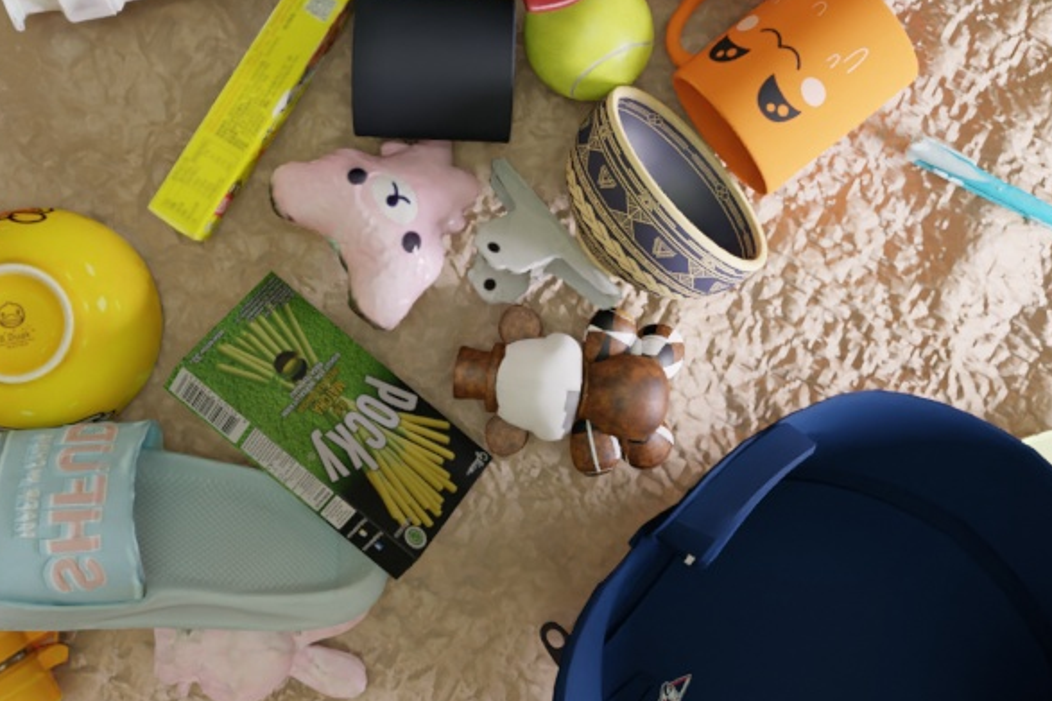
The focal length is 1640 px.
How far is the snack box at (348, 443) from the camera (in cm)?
81.9
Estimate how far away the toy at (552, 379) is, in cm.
83.6
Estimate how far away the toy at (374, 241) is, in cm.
82.8
